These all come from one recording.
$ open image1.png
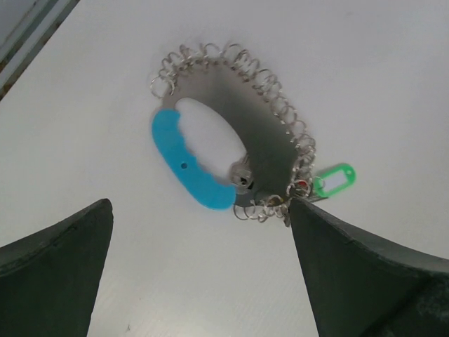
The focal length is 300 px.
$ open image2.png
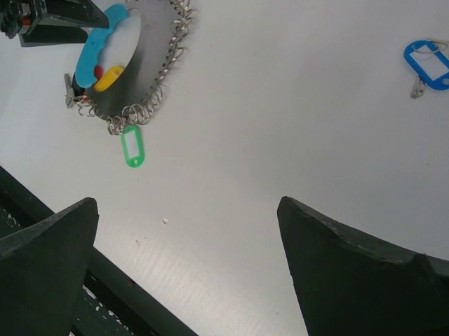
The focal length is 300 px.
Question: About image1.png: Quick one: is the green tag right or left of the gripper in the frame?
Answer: right

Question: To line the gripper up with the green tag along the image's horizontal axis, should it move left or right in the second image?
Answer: left

